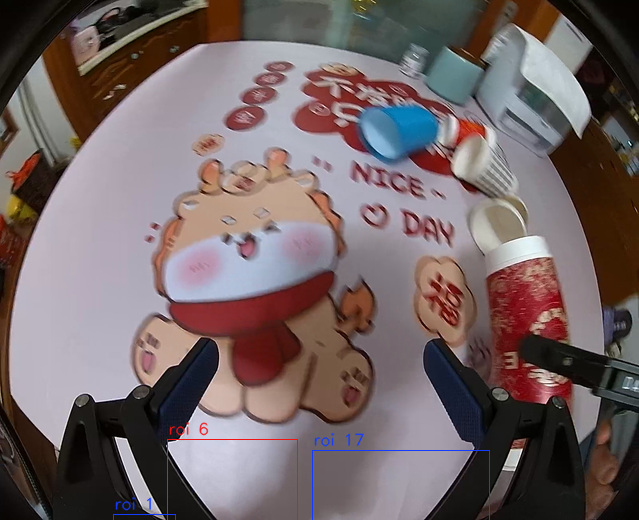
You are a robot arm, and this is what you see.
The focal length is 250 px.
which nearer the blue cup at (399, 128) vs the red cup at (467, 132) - the blue cup
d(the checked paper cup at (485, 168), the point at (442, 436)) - 31.6 cm
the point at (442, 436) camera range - 17.5 cm
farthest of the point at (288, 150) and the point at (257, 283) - the point at (288, 150)
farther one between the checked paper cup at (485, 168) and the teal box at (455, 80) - the teal box
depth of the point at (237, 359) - 17.9 cm
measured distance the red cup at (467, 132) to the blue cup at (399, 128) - 14.3 cm
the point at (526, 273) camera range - 11.9 cm
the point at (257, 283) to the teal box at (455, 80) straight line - 57.4 cm
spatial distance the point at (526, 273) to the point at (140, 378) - 30.7 cm
